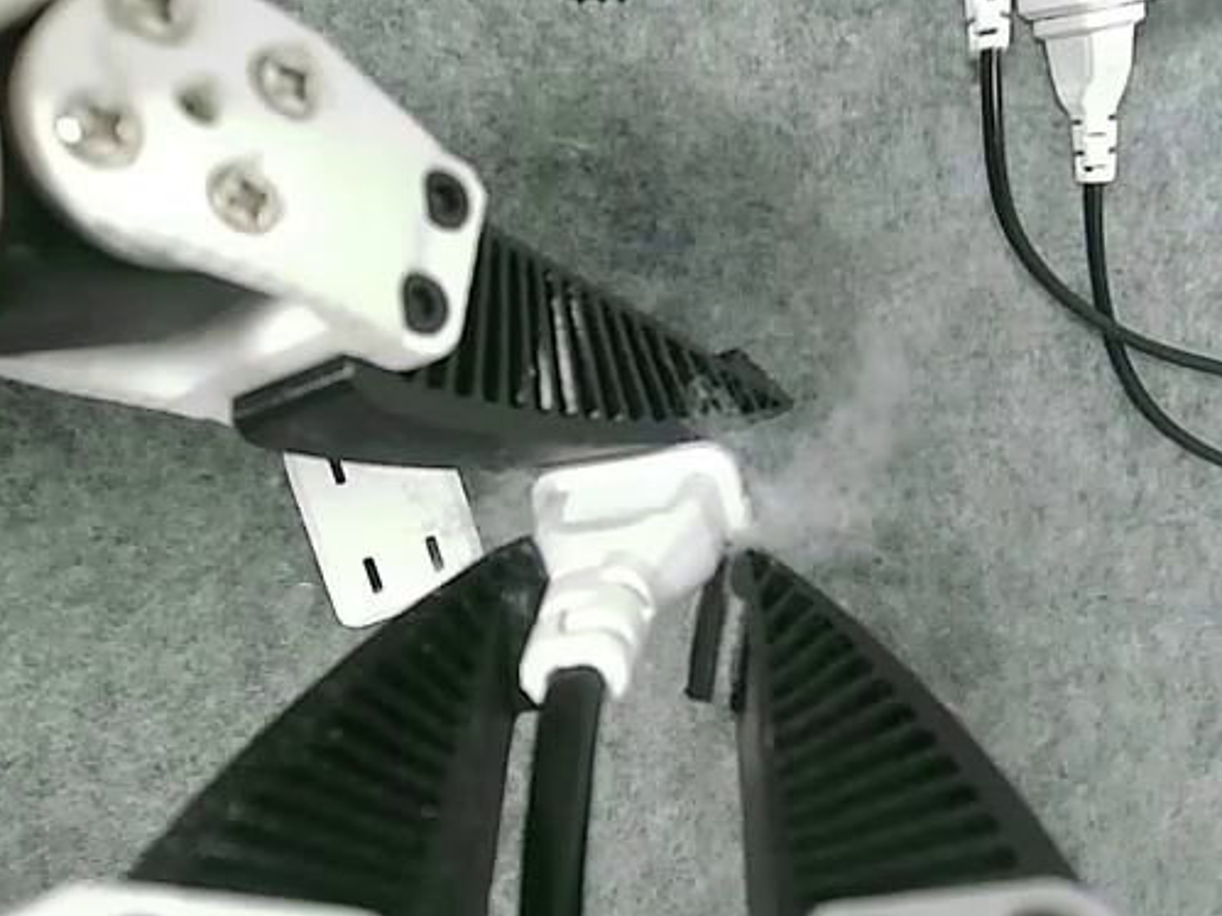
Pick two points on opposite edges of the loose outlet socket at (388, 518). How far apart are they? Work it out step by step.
Physical size ≈ 3.2 cm
Opposite edges: (312, 544), (465, 493)
Size in pixels = sqrt((465 - 312)^2 + (544 - 493)^2) = 161 px
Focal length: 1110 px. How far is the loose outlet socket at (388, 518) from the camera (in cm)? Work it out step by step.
Distance from the camera = focal length * physical size / size in pixels = 1110 * 3.2 / 161 = 22.1 cm
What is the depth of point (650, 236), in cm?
25.2
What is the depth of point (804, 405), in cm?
26.1
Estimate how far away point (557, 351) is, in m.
0.140
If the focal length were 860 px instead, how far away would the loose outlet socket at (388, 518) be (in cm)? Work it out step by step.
Distance from the camera = focal length * physical size / size in pixels = 860 * 3.2 / 161 = 17.1 cm
